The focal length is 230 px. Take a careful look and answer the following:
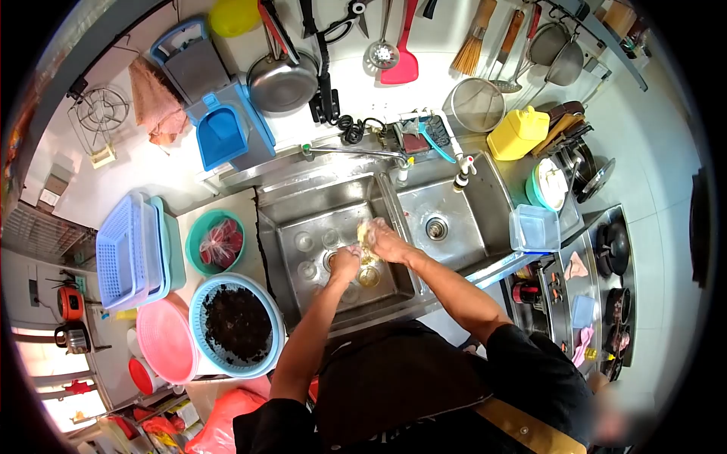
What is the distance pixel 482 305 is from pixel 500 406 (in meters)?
0.227

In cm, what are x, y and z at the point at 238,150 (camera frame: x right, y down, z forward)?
(-20.7, -14.1, 36.2)

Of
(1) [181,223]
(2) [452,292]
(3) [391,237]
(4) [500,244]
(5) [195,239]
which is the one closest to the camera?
(2) [452,292]

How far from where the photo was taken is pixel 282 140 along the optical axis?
2.041 ft

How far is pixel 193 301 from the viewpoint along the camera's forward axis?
56.9cm

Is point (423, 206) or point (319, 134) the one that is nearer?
point (319, 134)

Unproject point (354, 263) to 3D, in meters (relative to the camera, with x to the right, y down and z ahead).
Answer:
(0.001, 0.079, 0.534)

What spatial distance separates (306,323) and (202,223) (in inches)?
19.16

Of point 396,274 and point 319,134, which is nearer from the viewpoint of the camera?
point 319,134

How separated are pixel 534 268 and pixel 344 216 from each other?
115.6cm

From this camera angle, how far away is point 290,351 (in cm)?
38.7

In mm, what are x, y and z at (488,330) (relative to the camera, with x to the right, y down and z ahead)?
(246, 186, 345)

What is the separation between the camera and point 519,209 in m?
0.713

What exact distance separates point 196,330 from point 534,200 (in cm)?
135.4

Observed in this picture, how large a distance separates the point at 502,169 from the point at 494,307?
74.2 centimetres

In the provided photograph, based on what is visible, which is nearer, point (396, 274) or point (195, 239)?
point (195, 239)

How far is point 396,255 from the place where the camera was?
51.0 centimetres

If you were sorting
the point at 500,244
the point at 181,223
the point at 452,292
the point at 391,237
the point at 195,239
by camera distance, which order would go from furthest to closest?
the point at 500,244 > the point at 181,223 > the point at 195,239 > the point at 391,237 > the point at 452,292

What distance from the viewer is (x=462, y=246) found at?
1.051 meters

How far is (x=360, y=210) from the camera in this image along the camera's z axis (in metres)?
1.068

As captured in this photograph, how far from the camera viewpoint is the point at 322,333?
0.445 meters

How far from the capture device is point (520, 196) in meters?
0.812

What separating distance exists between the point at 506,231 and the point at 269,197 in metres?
0.997
